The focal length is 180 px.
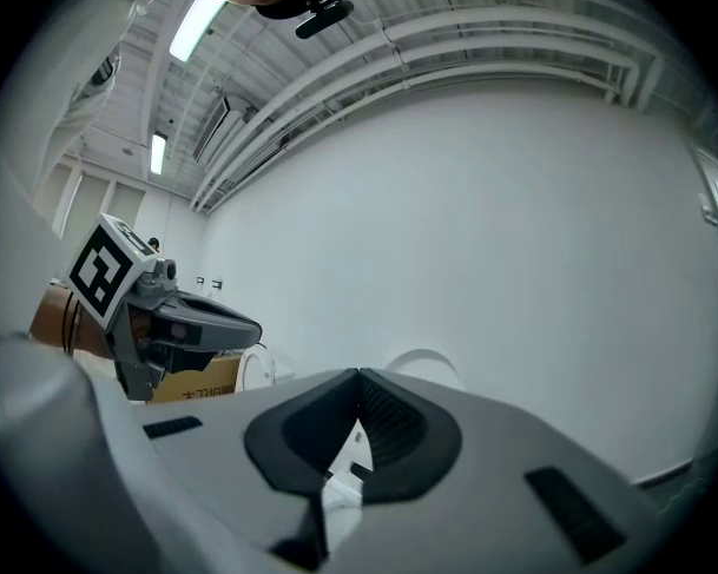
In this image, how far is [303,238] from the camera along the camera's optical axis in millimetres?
1115

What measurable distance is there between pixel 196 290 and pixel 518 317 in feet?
13.44

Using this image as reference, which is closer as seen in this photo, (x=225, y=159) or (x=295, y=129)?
(x=295, y=129)

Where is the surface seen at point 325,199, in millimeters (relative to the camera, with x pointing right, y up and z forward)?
(-213, 564, 1067)

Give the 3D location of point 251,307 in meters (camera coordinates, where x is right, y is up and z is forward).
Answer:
(-0.895, -0.171, 1.350)

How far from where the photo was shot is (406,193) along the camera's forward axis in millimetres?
773

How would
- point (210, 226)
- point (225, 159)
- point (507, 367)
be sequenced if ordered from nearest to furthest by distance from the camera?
1. point (507, 367)
2. point (225, 159)
3. point (210, 226)

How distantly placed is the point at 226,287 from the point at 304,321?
4.632ft

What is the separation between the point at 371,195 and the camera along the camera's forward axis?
877mm

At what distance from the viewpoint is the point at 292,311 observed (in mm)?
1054

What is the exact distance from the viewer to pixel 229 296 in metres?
1.67

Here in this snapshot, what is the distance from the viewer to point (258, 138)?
1.27 m

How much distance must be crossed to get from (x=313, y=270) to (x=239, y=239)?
1368mm

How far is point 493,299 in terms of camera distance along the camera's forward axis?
1.749ft

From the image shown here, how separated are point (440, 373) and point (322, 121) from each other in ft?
5.99

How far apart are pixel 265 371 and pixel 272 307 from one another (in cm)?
52.2

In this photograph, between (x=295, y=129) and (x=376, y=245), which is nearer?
(x=376, y=245)

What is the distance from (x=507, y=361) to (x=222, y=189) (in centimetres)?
388.1

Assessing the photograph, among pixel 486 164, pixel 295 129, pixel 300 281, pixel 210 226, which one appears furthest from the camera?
pixel 210 226

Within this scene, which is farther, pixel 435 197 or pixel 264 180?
pixel 264 180

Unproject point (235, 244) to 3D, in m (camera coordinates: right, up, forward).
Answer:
(-1.446, 0.491, 1.800)

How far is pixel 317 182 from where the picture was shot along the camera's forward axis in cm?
115.4

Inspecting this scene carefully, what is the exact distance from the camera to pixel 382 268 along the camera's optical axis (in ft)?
2.56
